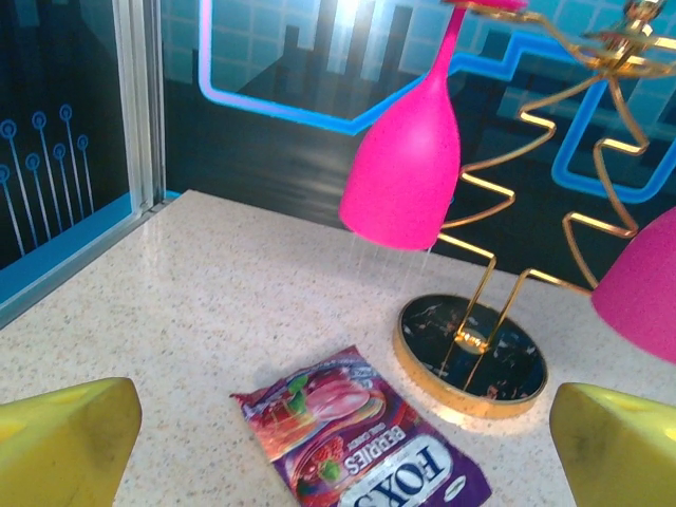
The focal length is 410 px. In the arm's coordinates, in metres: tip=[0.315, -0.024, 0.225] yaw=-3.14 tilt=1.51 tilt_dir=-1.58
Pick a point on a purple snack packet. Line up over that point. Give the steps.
Purple snack packet: pixel (359, 444)
Going straight down, the gripper lands: below the image
Error right in the image ≈ 0.050 m
Error up in the image ≈ 0.117 m
Image right, in the arm's axes = (cos(yaw), sin(yaw)) = (cos(-3.14), sin(-3.14)) = (-1.000, -0.002)
Image up, in the arm's axes = (-sin(yaw), cos(yaw)) = (0.002, -1.000)
Move = error right × image right + error up × image up = 0.050 × (-1.000, -0.002) + 0.117 × (0.002, -1.000) = (-0.050, -0.117) m
New position = tip + move = (0.315, -0.024) + (-0.050, -0.117) = (0.265, -0.141) m
Distance to move = √((-0.050)² + (-0.117)²) = 0.127 m
Lined up already (within 0.02 m)? 0.127 ≥ 0.02, so no
